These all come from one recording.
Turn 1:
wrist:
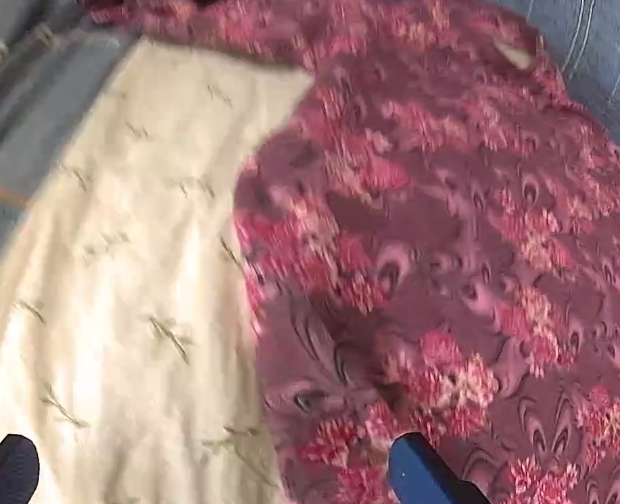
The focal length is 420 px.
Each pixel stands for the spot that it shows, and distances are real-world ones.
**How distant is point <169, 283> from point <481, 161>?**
21.5 cm

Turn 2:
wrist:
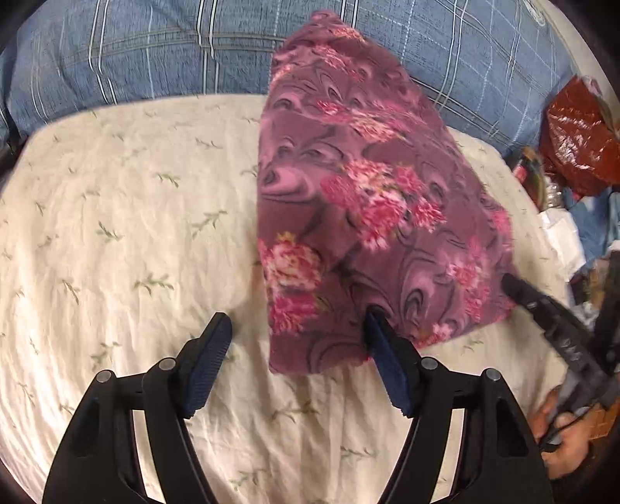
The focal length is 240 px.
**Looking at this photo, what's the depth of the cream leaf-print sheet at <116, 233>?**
13.7 cm

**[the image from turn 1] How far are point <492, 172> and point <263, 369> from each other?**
20.4 cm

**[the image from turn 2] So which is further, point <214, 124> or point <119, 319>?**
Point <214, 124>

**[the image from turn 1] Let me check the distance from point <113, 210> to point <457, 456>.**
20.2 cm

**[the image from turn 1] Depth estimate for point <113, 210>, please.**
18.1 cm

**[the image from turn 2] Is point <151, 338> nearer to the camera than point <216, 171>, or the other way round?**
Point <151, 338>

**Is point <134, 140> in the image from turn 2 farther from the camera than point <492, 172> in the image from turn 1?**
Nope

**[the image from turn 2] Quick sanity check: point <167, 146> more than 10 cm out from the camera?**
Yep

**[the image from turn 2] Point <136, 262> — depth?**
13.4 cm

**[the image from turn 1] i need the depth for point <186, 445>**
14.3 cm

